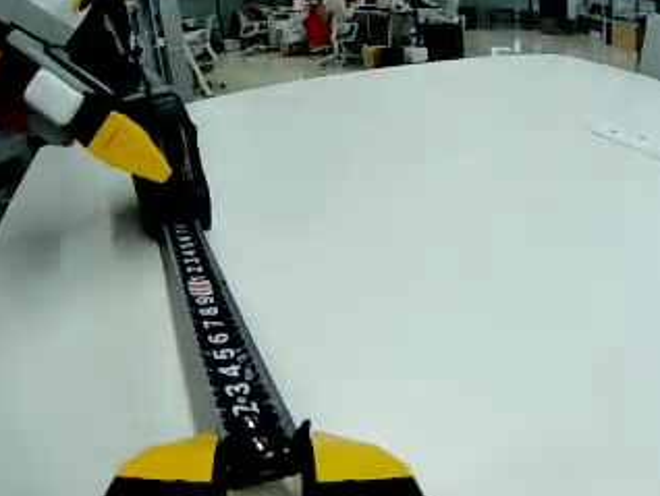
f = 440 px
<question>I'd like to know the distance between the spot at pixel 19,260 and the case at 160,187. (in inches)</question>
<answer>4.8in</answer>
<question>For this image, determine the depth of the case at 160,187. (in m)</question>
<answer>0.245m</answer>
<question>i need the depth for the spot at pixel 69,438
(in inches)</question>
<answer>5.3in</answer>
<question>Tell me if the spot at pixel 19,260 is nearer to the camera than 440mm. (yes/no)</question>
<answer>Yes</answer>
